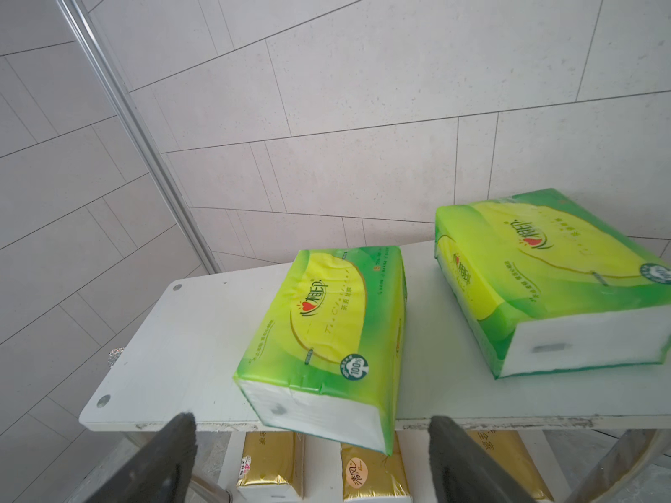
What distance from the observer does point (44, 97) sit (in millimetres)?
494

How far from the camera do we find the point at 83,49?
52.6cm

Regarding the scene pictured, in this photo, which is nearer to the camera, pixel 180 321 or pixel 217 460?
pixel 180 321

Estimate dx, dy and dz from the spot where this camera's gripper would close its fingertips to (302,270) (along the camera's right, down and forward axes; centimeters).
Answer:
(-2.1, -3.9, 14.4)

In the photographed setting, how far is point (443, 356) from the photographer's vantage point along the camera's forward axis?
0.753 ft

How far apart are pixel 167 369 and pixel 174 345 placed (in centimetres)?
2.9

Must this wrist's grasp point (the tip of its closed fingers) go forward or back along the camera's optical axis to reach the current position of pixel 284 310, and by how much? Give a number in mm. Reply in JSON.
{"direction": "forward", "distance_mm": 113}

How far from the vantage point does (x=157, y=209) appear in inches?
27.00

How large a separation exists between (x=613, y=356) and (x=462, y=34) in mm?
282

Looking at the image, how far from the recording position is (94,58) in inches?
20.98

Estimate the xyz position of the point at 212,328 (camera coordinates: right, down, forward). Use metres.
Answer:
(-0.140, 0.082, 0.305)

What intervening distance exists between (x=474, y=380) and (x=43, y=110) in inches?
30.97

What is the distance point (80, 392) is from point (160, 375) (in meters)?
0.550

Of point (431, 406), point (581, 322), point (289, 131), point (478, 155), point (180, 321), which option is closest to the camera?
point (581, 322)

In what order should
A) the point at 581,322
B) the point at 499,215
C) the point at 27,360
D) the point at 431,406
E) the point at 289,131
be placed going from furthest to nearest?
the point at 27,360, the point at 289,131, the point at 499,215, the point at 431,406, the point at 581,322

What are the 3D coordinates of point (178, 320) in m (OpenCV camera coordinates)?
(-0.194, 0.080, 0.326)

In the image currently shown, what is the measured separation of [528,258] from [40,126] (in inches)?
30.64

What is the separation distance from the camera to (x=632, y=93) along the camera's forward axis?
0.269 meters

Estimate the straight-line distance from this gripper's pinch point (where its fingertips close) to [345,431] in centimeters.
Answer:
9.6

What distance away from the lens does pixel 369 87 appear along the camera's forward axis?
35.7 cm

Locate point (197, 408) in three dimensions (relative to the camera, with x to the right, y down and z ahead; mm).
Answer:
(-122, 129, 231)

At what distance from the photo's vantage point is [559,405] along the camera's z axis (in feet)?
0.624

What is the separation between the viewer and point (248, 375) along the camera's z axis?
0.171 meters

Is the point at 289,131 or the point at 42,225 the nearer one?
the point at 289,131

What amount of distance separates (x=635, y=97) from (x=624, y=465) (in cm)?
28.6

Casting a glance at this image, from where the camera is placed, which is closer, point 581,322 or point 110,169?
point 581,322

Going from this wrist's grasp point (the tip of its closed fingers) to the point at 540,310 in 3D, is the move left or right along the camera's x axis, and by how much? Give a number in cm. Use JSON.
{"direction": "right", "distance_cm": 12.5}
